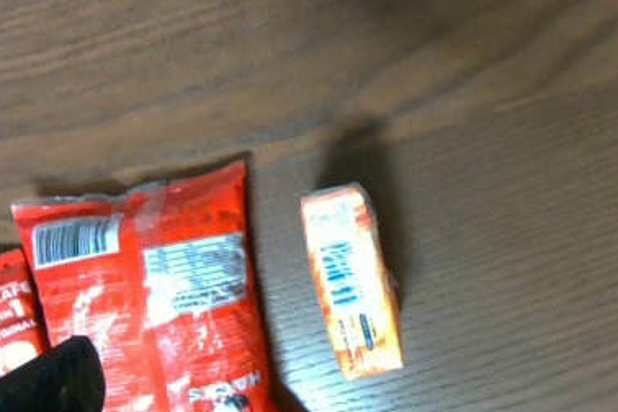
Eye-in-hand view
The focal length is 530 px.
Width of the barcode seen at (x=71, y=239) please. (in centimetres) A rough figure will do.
Just about 2 cm.
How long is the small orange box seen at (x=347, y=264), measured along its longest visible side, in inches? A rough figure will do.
I'd put the small orange box seen at (x=347, y=264) at 3 in.
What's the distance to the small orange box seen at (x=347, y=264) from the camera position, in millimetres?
Roughly 207 mm.
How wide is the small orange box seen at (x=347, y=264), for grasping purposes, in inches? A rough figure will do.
About 1 in across.
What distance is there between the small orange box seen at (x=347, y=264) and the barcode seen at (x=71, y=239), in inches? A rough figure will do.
About 5 in.
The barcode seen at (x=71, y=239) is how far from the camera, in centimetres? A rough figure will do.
Approximately 24 cm.
